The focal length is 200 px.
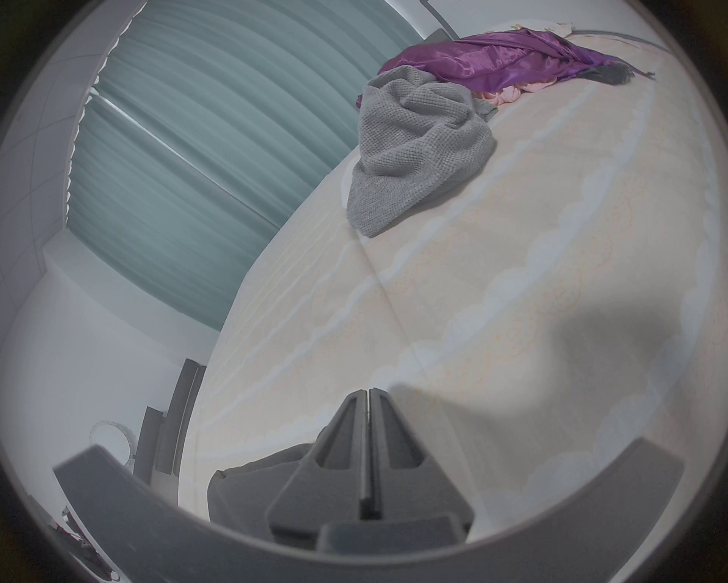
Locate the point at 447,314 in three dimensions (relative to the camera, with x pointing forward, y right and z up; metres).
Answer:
(0.101, 0.045, -0.012)

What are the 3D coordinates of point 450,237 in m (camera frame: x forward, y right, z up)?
(0.125, 0.059, 0.037)

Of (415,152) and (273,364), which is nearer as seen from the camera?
(415,152)

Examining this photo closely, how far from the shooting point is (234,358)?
1.255ft

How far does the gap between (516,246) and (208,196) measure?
177.4 cm

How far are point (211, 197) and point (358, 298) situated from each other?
1.669 meters

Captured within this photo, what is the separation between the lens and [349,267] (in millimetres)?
201

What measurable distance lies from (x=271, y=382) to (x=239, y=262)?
5.635 feet

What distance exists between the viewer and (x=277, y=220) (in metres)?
1.378

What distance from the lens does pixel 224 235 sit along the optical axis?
4.508 ft

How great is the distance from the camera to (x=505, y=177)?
0.113 m

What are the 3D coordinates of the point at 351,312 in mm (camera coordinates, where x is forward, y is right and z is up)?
(162, -10, -17)

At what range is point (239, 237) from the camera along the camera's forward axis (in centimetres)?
140.8

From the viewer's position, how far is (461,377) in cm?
8.0

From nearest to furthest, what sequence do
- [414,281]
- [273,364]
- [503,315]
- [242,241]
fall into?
1. [503,315]
2. [414,281]
3. [273,364]
4. [242,241]

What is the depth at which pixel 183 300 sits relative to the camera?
168.4cm

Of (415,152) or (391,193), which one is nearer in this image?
(415,152)

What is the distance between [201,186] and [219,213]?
0.256 meters

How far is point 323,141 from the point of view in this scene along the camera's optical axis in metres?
1.075

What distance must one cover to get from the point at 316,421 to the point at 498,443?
11.7 centimetres

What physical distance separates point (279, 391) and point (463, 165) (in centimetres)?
26.3

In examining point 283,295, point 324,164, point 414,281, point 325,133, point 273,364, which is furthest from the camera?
point 324,164
